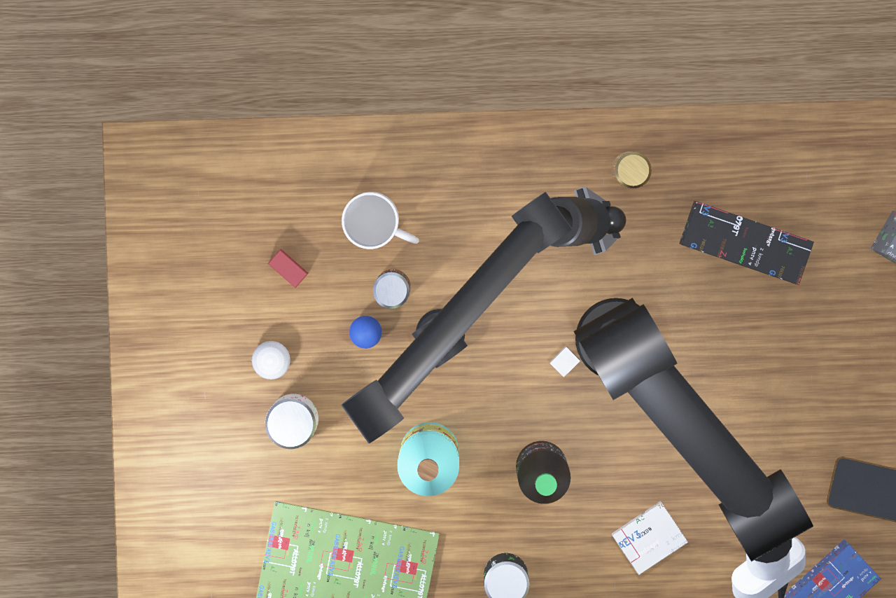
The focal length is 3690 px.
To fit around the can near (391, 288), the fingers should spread 0.06m.
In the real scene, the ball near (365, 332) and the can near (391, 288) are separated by 0.12m, point to point.
